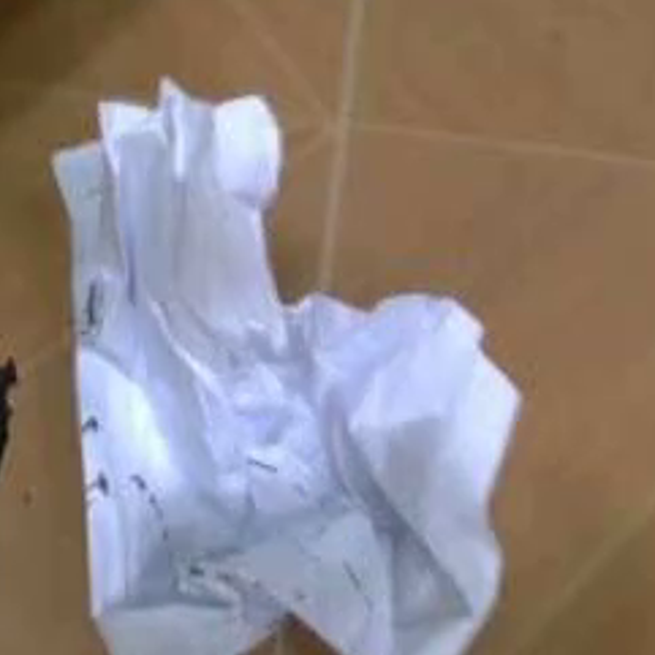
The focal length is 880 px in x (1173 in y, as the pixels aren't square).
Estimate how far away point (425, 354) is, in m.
0.25
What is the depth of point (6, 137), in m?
0.32
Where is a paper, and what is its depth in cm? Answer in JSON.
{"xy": [294, 460], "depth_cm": 24.2}
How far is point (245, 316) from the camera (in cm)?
22.5
